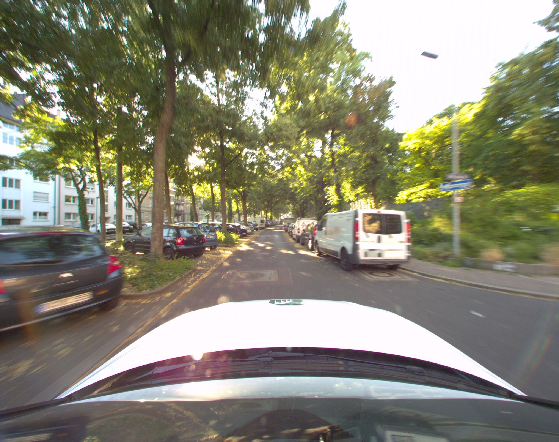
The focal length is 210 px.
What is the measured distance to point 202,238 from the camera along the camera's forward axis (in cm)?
909

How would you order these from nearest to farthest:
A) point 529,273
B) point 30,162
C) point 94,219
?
point 529,273, point 30,162, point 94,219

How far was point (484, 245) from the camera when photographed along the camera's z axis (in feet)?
23.0

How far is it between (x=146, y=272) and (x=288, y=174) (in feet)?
38.9

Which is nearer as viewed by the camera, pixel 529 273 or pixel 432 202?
pixel 529 273

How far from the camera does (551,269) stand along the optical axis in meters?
5.66

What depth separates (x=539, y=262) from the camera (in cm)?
591

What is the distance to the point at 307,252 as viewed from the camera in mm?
10963

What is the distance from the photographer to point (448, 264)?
23.3ft

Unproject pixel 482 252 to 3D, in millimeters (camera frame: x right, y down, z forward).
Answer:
(6256, 1022, 6581)

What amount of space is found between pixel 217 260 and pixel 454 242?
9.02m

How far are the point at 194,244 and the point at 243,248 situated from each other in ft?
15.9

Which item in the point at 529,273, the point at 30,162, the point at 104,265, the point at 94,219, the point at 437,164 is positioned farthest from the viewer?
the point at 94,219

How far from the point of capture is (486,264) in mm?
6389

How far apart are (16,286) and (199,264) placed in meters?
5.75

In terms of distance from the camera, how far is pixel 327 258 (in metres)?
9.21

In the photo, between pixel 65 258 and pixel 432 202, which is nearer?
pixel 65 258

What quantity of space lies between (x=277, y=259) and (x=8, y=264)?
23.9 ft

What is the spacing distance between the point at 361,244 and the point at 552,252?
17.0ft

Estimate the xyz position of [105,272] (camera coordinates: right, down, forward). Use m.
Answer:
(-2.93, 0.86, 3.45)

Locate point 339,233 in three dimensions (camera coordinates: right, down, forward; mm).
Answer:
(1937, 463, 7276)

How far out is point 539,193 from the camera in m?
9.98

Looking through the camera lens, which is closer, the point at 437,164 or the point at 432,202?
the point at 432,202
